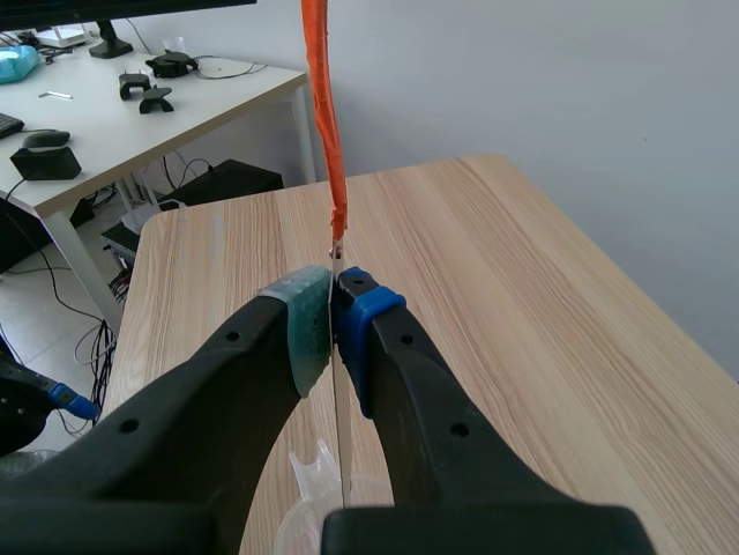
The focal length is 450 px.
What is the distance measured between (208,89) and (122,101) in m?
0.211

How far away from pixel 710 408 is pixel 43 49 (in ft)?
6.619

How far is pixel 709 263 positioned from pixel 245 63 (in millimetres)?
1242

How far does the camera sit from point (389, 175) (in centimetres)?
76.4

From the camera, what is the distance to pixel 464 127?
1001 millimetres

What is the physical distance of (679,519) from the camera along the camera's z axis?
34.4cm

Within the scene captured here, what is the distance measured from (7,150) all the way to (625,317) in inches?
45.88

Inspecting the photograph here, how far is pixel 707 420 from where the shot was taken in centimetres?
40.3

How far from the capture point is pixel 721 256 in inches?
33.11

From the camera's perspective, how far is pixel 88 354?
1.536 m

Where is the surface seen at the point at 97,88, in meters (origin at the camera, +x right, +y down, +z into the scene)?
(-0.751, -0.502, 1.198)

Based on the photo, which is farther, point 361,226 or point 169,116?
point 169,116

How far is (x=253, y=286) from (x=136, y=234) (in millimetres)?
714

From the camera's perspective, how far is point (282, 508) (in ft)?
1.214

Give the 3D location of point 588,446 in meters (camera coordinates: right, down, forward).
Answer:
(0.186, 0.151, 0.393)

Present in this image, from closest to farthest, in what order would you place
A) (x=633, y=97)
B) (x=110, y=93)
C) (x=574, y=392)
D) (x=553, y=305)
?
(x=574, y=392)
(x=553, y=305)
(x=633, y=97)
(x=110, y=93)

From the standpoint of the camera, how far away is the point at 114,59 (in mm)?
1406

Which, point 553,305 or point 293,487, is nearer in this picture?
point 293,487

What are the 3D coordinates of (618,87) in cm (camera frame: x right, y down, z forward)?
(41.6, -32.4, 76.9)

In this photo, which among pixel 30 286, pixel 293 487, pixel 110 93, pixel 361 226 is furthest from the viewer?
pixel 30 286

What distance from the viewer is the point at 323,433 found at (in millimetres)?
420

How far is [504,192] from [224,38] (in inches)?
39.63
